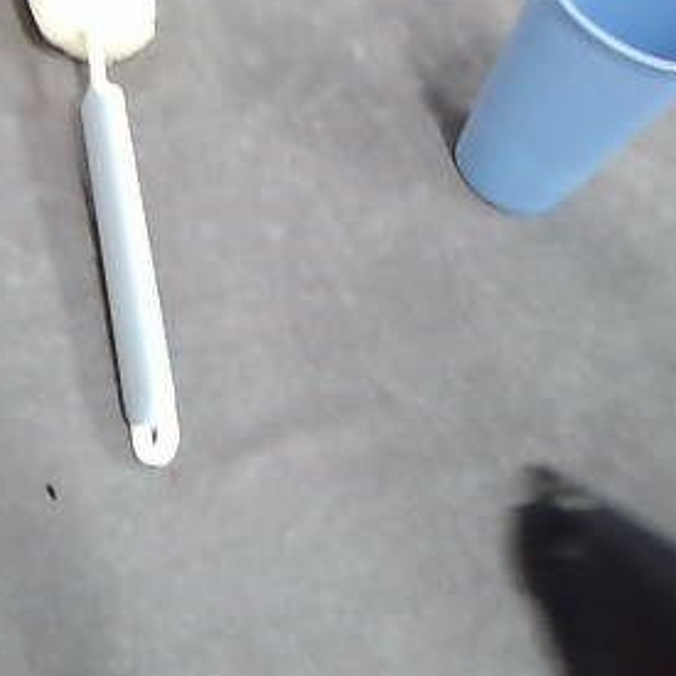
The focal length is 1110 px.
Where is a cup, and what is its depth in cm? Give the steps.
Pixel: (618, 57)
Edges: (519, 14), (628, 137)
Size in pixels = sqrt((628 - 519)**2 + (137 - 14)**2) = 164 px
True size ~ 6.9 cm
Distance from the camera = focal length * true size / size in pixels = 1110 * 6.9 / 164 = 46.7 cm
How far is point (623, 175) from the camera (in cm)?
56.9
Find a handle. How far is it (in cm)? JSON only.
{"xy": [104, 109], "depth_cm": 45.5}
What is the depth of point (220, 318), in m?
0.429
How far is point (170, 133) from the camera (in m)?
0.481
